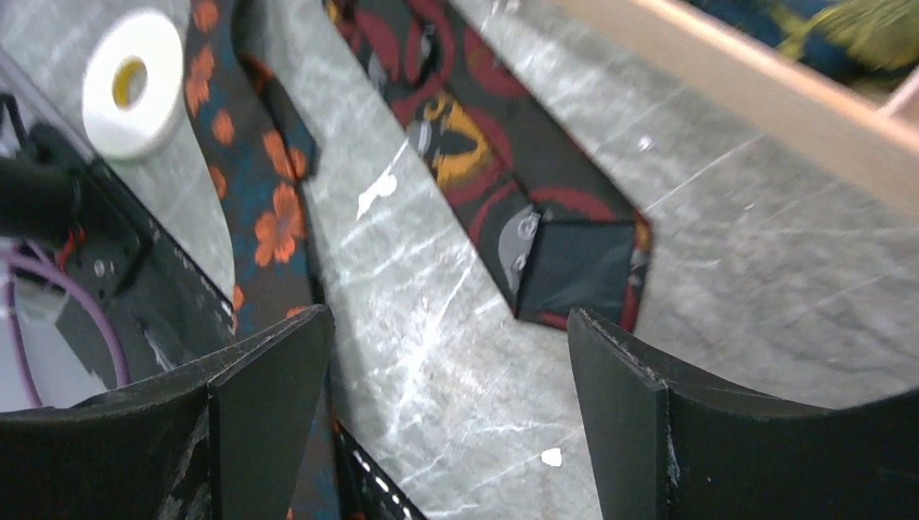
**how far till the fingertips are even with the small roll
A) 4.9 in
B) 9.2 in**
B

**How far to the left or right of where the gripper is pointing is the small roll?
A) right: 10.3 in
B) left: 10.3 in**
B

